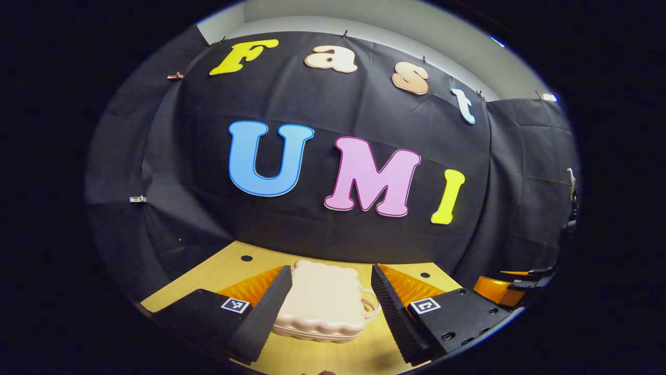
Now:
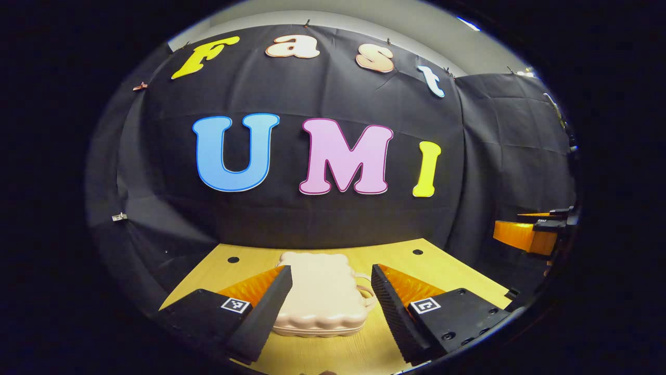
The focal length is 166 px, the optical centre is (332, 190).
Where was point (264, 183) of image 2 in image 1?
[291, 192]
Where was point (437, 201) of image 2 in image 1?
[453, 229]
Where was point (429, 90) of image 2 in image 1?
[461, 115]
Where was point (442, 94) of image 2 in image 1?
[473, 120]
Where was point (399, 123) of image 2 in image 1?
[428, 149]
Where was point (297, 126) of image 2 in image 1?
[330, 142]
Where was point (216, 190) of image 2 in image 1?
[244, 192]
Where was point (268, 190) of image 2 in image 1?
[293, 199]
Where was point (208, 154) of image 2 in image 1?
[241, 157]
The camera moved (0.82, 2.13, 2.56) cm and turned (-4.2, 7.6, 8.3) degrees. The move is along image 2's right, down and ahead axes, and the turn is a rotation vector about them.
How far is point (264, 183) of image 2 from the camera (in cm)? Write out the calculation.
Same point in image 1: (291, 192)
Lens distortion: small
Without the rotation = (291, 192) rotated by (4.2, -7.6, -8.3) degrees = (267, 187)
Shift in y = 187 − 183 = 4 px, too small to triangulate
Depth by eye ≈ 56.6 cm
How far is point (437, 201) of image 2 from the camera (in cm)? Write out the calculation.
Same point in image 1: (453, 229)
Lens distortion: too large to triangulate
Depth by eye ≈ 75.5 cm
